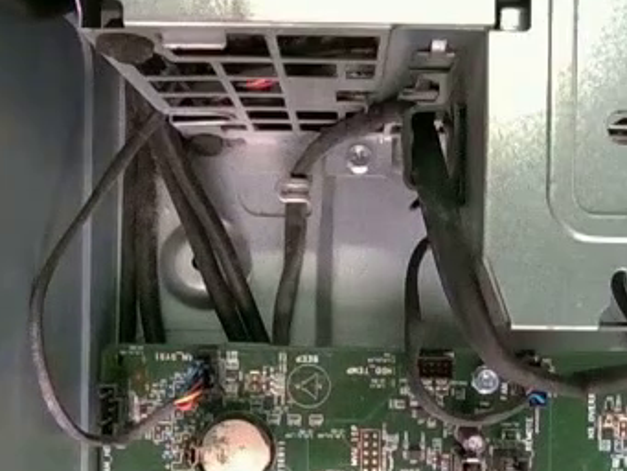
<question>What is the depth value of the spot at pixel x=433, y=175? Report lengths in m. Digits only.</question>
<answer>0.141</answer>
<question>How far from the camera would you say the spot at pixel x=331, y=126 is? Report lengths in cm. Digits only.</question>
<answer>20.9</answer>
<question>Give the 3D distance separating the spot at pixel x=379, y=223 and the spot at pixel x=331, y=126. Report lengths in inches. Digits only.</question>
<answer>1.4</answer>
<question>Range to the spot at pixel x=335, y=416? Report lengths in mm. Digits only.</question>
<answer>205</answer>
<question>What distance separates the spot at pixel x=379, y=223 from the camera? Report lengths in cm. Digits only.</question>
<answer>22.4</answer>
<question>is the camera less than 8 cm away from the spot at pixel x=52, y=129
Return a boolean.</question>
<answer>false</answer>
